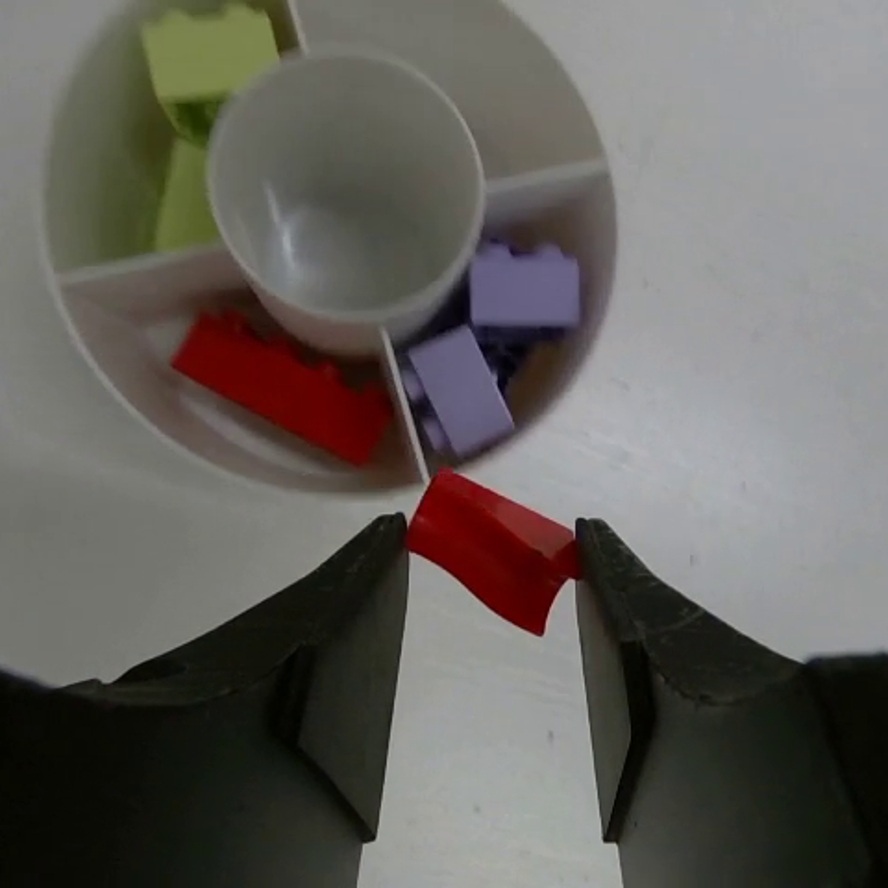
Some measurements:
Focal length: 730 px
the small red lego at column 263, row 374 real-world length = 6.3 centimeters.
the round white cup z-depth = 22.0 centimeters.
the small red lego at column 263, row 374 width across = 2.2 centimeters.
